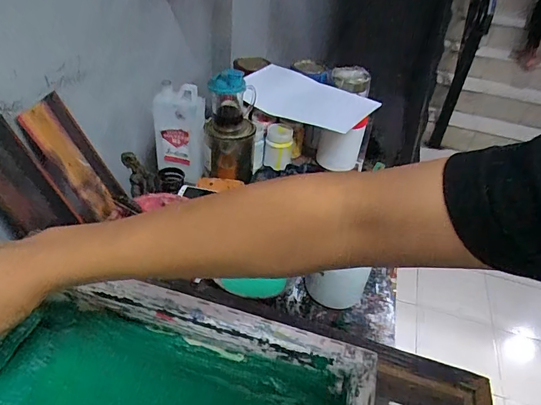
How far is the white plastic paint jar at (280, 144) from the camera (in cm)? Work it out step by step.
Edge pixels: (282, 123), (275, 170)
True span ≈ 11.2 cm
Apparent span = sqrt((282 - 275)^2 + (170 - 123)^2) = 48 px
Focal length ≈ 410 px
Depth = focal length * true span / apparent span = 410 * 11.2 / 48 = 95.7 cm
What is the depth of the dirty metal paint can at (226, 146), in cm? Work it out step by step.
Edge pixels: (244, 118), (244, 182)
True span ≈ 13.9 cm
Apparent span = 182 - 118 = 64 px
Depth = focal length * true span / apparent span = 410 * 13.9 / 64 = 89.0 cm
